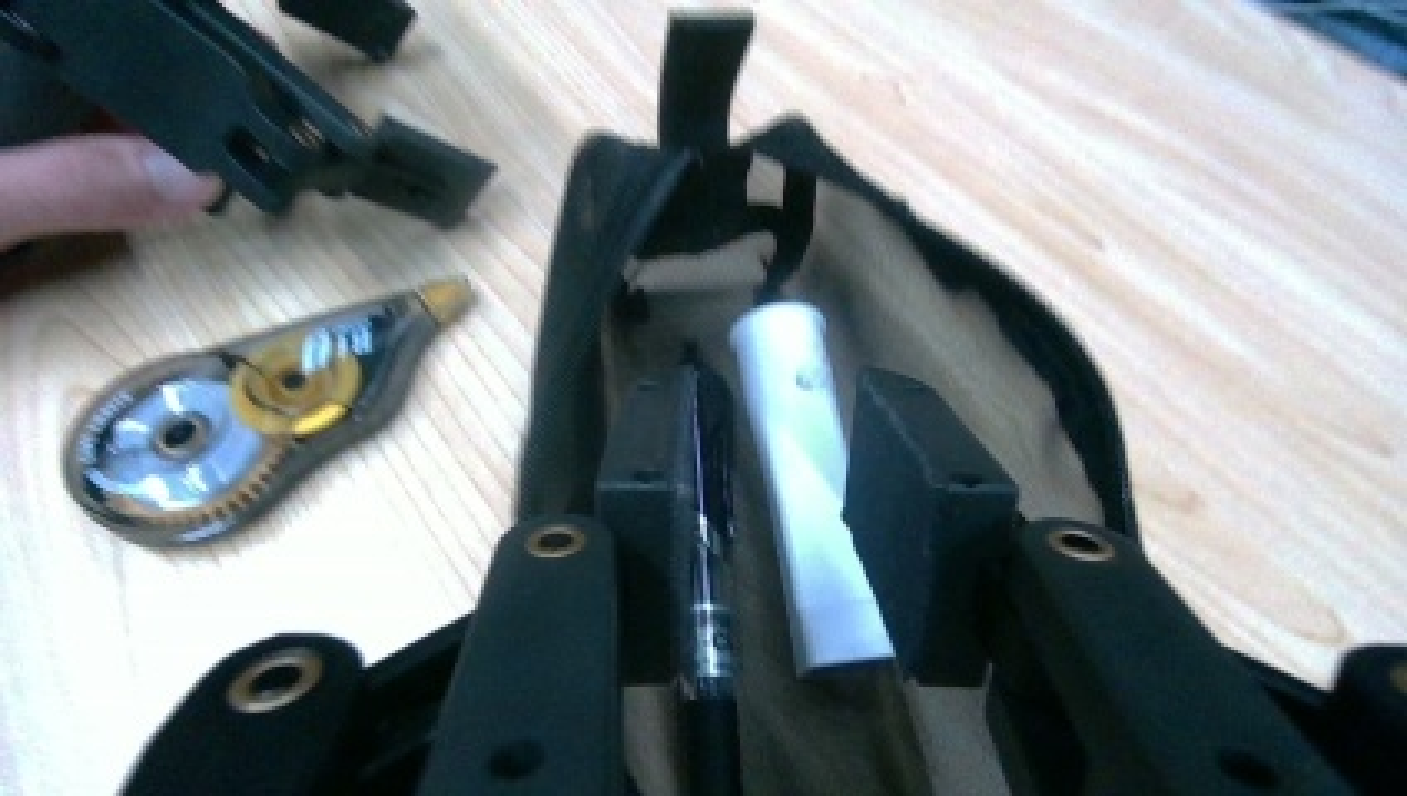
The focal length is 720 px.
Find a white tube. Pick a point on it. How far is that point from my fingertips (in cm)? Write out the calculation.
Where the fingertips would meet: at (759, 439), depth ≈ 11.2 cm
White tube: at (804, 482), depth ≈ 16.5 cm
Ahead = object depth - fingertip depth = 16.5 - 11.2 = 5.3 cm
Right of the fingertips ≈ 1.5 cm
Down from the fingertips ≈ 1.3 cm
Distance = √(ahead² + right² + down²) = √(5.3² + 1.5² + 1.3²) = 5.7 cm
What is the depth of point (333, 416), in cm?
18.1
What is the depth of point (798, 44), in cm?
29.4
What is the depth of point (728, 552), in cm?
17.3
